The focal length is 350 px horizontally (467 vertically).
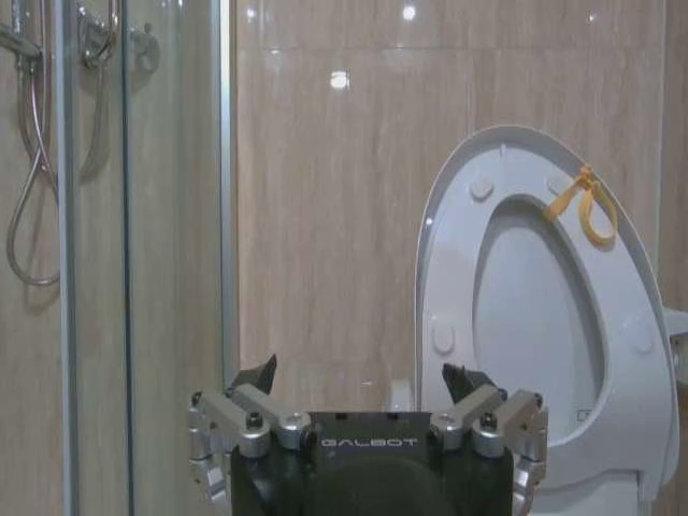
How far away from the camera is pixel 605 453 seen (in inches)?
20.34

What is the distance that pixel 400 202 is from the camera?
33.77 inches

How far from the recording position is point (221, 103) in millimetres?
830

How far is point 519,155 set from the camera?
23.85 inches

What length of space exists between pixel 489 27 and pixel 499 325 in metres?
0.572

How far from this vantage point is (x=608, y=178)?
842mm

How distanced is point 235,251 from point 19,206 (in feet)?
1.798

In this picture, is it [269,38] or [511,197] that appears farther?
[269,38]

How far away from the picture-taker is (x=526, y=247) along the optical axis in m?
0.600

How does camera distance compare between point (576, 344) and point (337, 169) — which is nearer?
point (576, 344)

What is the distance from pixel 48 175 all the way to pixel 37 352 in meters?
0.335

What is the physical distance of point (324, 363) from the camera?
0.862 metres

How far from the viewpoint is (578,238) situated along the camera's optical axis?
0.554m

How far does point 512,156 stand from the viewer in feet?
1.986

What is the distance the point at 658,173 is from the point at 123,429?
1.174 metres

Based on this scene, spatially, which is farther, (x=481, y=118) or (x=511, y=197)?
(x=481, y=118)

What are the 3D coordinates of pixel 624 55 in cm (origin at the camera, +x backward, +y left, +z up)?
(-82.9, -66.4, 38.1)

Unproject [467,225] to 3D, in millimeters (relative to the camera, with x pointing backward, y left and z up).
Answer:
(-573, -196, 50)

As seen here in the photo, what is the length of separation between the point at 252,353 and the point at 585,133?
911 mm

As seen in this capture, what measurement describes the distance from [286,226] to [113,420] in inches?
19.08

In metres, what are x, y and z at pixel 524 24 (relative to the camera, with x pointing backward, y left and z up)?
(-0.833, -0.425, 0.439)
